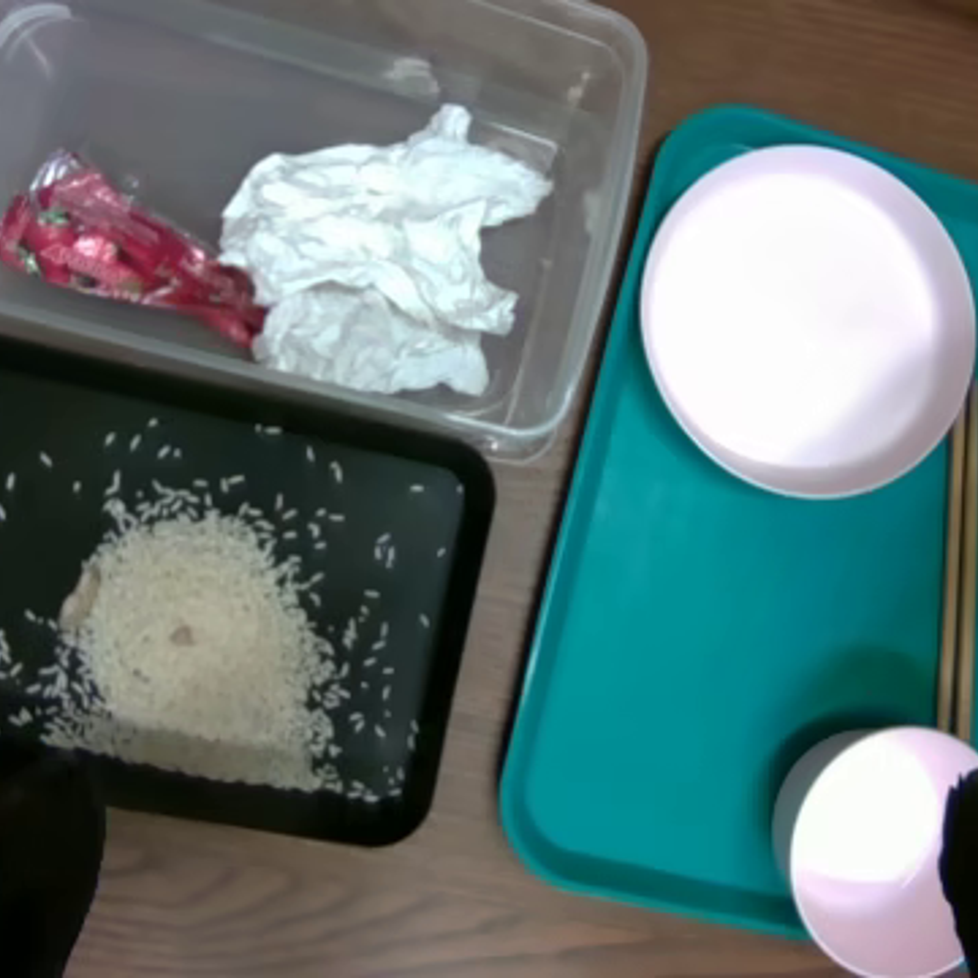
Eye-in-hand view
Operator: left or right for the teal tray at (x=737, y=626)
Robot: right
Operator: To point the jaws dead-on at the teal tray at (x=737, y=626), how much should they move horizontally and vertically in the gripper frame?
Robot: 11.1 cm right and 19.5 cm down
